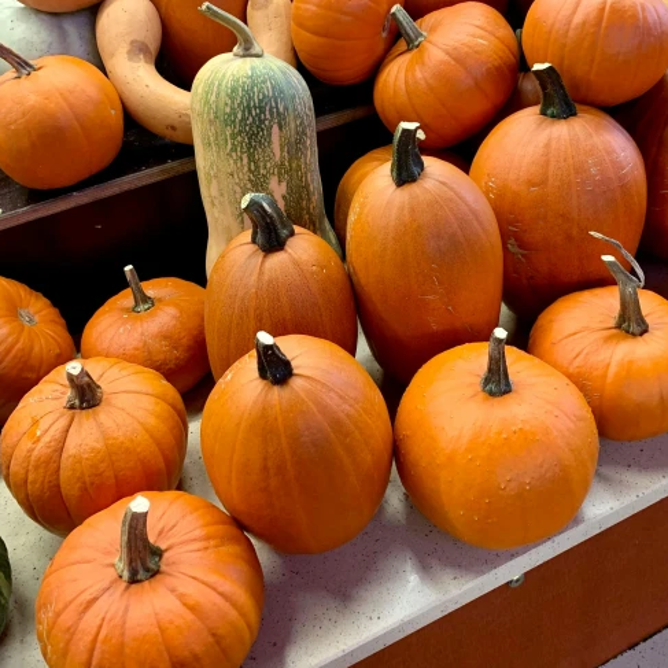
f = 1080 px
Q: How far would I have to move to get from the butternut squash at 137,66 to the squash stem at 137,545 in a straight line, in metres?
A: It comes to 0.628 m.
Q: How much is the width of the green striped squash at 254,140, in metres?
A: 0.127 m wide.
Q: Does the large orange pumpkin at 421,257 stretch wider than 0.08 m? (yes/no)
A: Yes.
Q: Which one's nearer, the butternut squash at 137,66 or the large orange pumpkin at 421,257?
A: Pretty sure it's the large orange pumpkin.
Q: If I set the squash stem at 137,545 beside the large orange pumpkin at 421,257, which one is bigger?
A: It's the large orange pumpkin.
